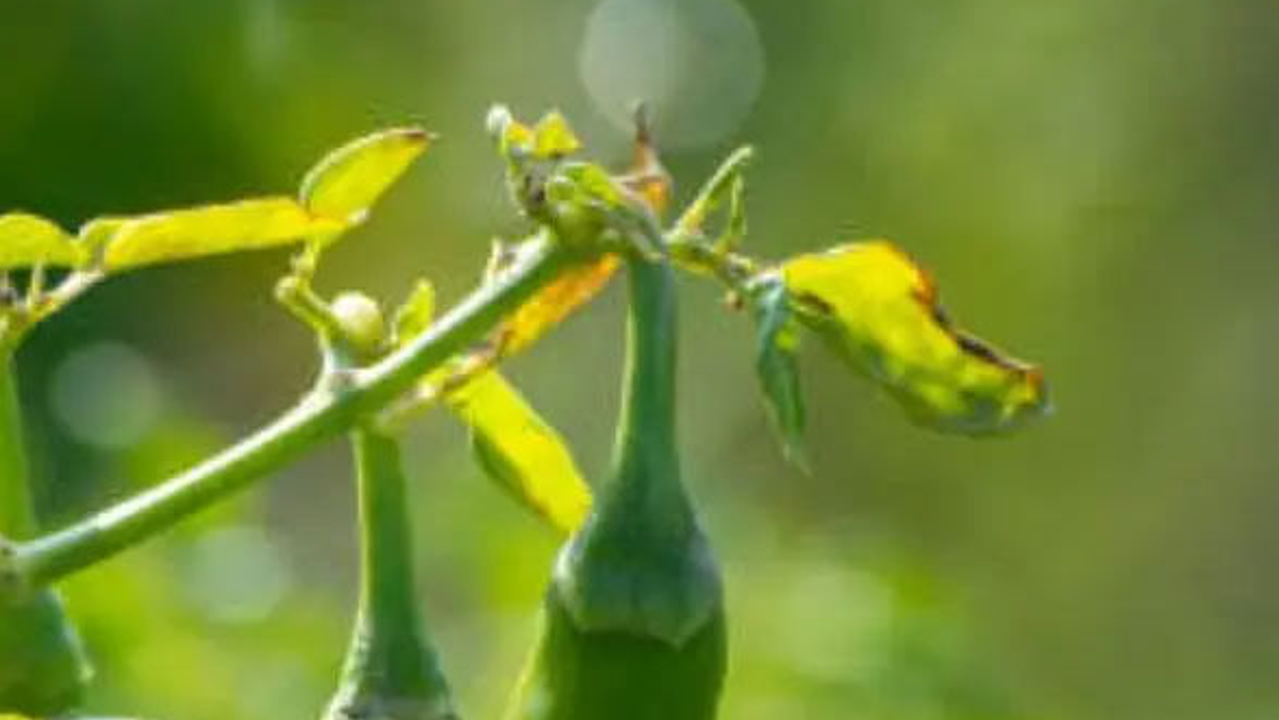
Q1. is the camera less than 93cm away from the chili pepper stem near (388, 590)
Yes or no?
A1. Yes.

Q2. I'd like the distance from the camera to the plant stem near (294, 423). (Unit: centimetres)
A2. 43.7cm.

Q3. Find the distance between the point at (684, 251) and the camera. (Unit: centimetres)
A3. 44.6cm.

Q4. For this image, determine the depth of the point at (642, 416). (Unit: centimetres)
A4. 44.4cm.

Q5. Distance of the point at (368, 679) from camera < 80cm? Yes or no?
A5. Yes.

